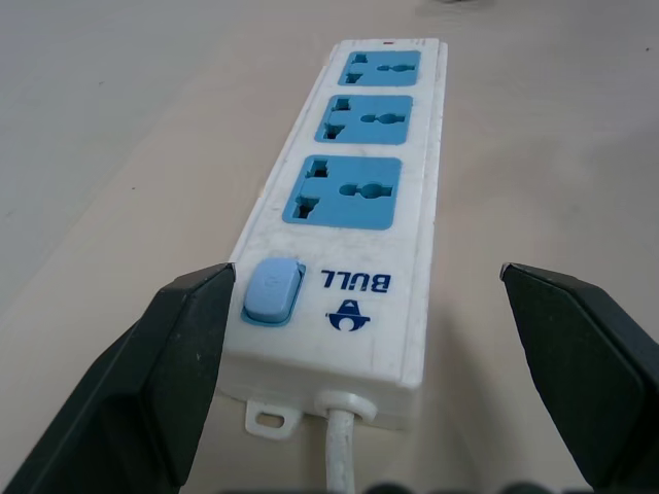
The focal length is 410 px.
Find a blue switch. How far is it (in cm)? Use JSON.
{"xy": [273, 288], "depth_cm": 9.8}
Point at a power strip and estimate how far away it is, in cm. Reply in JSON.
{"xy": [333, 254], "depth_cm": 10.7}
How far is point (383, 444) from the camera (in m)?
0.105
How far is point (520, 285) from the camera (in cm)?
9.5
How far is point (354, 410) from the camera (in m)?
0.093
